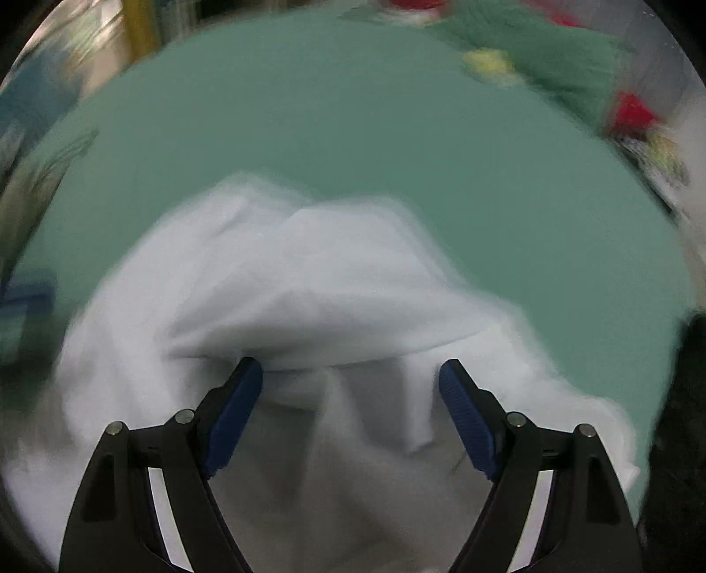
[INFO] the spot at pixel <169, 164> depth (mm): 122
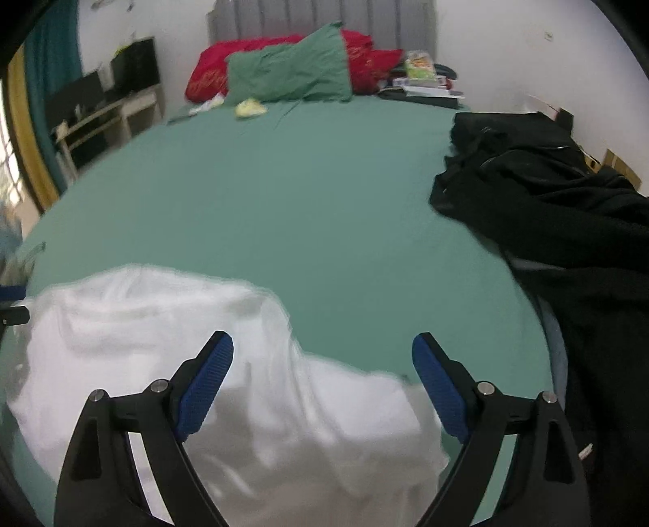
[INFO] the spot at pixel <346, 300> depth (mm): 205
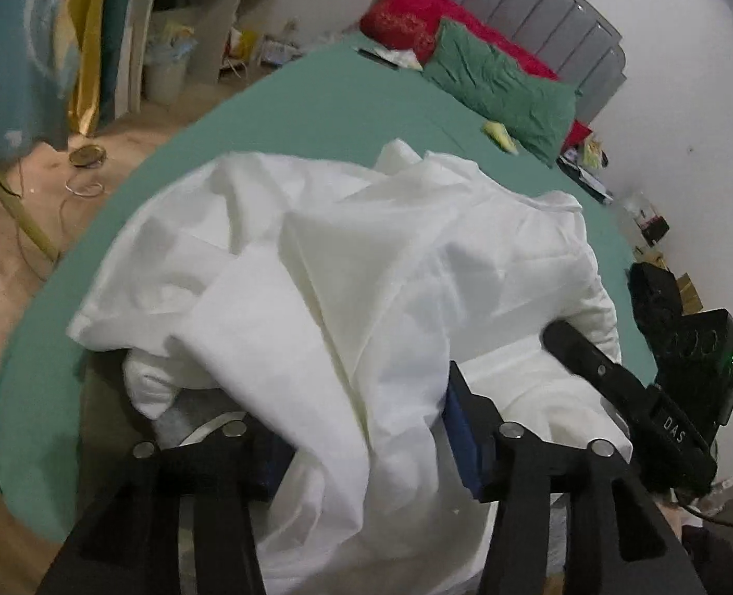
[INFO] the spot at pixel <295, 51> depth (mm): 1342
